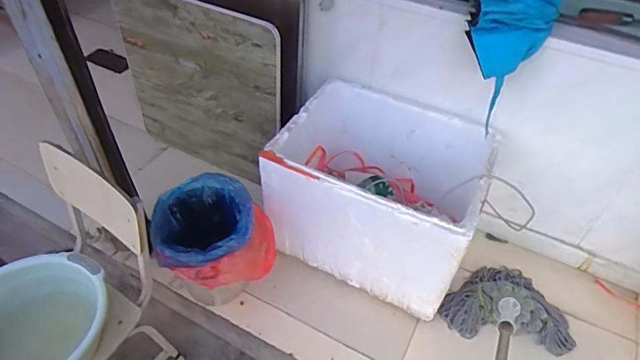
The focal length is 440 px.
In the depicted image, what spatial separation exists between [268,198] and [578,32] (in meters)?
0.950

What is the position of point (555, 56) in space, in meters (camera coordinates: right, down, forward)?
(0.605, -0.318, 1.143)

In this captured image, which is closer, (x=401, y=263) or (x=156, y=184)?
(x=401, y=263)

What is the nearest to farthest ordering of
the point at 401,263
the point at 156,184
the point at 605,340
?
1. the point at 401,263
2. the point at 605,340
3. the point at 156,184

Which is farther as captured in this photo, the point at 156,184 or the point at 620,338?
the point at 156,184

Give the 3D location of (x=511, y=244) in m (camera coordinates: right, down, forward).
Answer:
(0.676, 0.228, 1.566)

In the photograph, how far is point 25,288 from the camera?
1114 millimetres

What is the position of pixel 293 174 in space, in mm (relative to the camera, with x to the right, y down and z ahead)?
(-71, -15, 1195)

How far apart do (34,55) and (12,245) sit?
3.506ft

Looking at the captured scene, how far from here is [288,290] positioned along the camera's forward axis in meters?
1.419

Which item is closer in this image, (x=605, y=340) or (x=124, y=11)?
(x=605, y=340)

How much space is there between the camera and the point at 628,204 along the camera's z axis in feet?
4.215

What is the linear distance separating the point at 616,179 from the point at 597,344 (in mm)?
493

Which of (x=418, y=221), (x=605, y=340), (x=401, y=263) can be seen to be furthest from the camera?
(x=605, y=340)

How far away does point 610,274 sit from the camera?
1459 mm

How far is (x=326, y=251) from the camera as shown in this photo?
1.358m

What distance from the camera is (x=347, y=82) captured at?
1441 mm

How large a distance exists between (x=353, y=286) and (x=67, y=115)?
3.142 feet

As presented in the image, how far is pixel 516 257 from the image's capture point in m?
1.538

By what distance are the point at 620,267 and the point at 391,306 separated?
761 mm

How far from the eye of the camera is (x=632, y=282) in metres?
1.428

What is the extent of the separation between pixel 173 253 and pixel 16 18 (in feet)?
2.130

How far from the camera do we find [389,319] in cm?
134.4
